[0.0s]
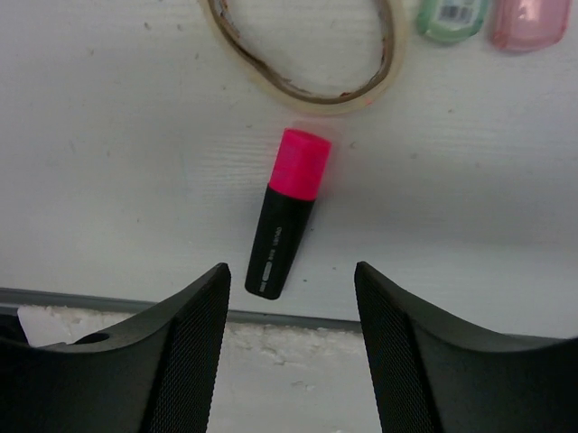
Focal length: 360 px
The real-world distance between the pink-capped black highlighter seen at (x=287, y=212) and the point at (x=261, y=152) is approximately 3.7 cm.
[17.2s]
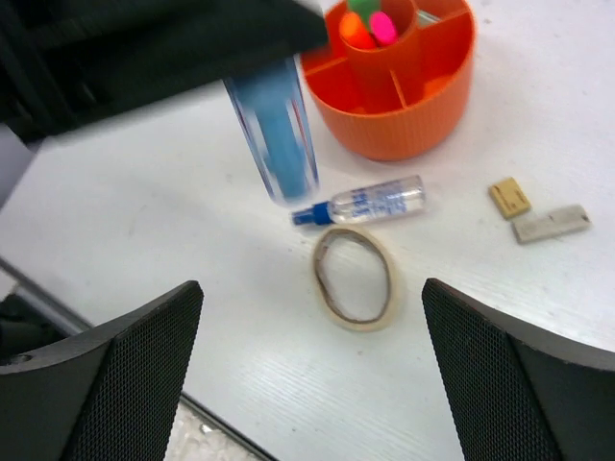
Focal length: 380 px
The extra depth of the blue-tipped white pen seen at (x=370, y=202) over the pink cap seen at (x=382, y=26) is 7.4 cm.
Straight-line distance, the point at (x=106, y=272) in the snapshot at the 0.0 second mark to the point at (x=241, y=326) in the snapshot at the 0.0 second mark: 10.2 cm.
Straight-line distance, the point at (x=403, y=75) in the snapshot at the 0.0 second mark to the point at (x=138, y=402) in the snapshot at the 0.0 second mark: 17.1 cm.
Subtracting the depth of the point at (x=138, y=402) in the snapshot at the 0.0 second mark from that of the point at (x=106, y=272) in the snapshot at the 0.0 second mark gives 18.4 cm.
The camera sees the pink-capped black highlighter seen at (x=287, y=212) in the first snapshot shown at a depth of 19.3 cm.
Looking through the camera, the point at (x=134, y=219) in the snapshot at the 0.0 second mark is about 22.7 cm away.
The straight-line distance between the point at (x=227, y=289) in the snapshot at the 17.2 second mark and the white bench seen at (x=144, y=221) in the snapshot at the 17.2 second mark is 15.6 cm.
